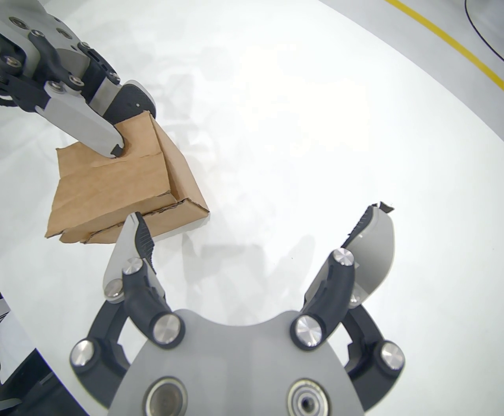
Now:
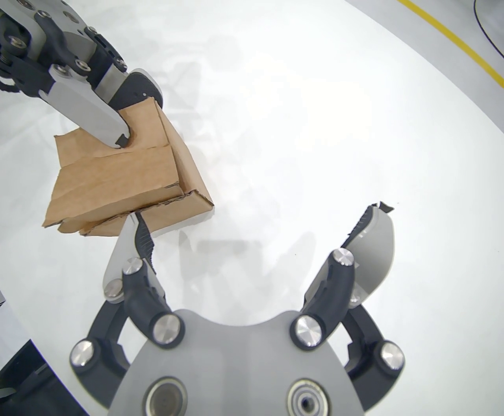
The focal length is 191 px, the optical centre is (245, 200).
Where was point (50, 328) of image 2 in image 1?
[54, 338]
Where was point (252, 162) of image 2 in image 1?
[247, 167]
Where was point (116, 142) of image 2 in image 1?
[111, 152]
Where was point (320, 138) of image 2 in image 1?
[313, 142]
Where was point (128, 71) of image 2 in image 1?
[121, 83]
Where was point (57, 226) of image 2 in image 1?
[59, 236]
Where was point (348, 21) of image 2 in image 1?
[336, 26]
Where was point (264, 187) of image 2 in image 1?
[259, 192]
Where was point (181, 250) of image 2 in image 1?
[180, 256]
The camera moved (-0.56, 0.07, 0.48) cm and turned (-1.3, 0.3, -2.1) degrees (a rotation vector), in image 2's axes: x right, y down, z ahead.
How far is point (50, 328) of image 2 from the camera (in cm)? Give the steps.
In image 1: (54, 338)
Lens distortion: too large to triangulate
Depth ≈ 19.3 cm
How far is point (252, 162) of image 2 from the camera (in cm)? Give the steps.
In image 1: (247, 167)
Lens distortion: small
Without the rotation = (247, 167) rotated by (1.3, -0.3, 2.1) degrees = (247, 163)
Disparity in x = 247 − 252 = -5 px, too small to triangulate
Depth ≈ 21.8 cm
